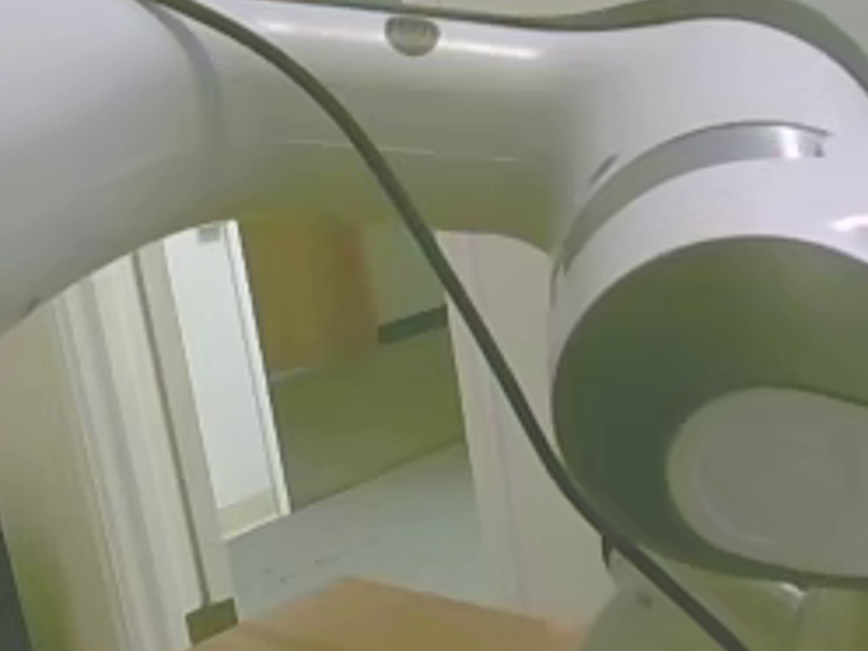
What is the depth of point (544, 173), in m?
0.384
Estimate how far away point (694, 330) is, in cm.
27.7
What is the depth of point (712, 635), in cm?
41.2
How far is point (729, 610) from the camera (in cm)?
40.6
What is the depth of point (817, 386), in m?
0.274
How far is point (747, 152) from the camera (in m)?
0.303
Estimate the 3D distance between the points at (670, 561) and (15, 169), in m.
0.216
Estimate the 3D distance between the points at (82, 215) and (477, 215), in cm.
11.5
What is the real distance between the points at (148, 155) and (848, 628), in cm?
21.8
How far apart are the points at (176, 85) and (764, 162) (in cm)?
15.0
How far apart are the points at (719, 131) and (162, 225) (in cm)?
15.0
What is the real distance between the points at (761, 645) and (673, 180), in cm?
16.0
